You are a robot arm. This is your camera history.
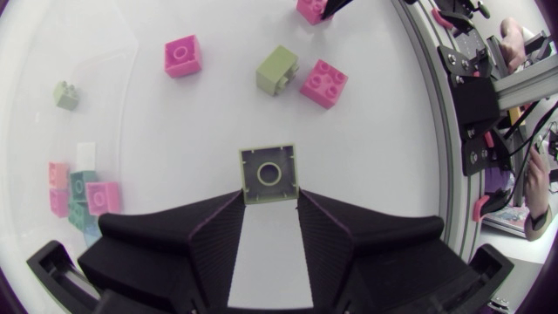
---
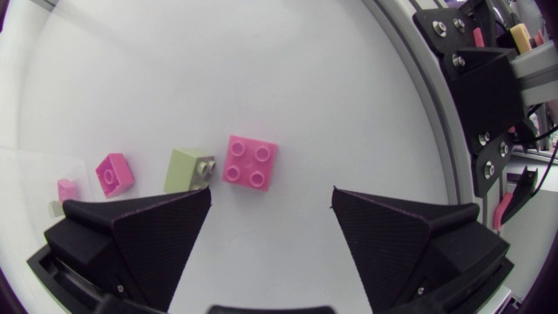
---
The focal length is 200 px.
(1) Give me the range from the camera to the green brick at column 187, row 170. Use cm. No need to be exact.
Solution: Around 12 cm.
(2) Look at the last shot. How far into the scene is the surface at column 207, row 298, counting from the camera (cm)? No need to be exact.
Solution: Around 14 cm.
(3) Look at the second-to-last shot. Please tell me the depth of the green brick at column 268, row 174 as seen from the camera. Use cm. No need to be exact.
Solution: Around 11 cm.
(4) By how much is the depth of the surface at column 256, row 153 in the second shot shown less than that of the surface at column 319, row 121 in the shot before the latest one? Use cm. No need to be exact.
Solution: 5 cm.
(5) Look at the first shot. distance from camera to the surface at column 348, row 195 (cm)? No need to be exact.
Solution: Around 17 cm.
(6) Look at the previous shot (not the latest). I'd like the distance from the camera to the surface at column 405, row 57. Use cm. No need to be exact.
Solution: Around 19 cm.
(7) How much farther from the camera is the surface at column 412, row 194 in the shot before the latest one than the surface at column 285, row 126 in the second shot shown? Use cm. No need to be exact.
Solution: 3 cm.
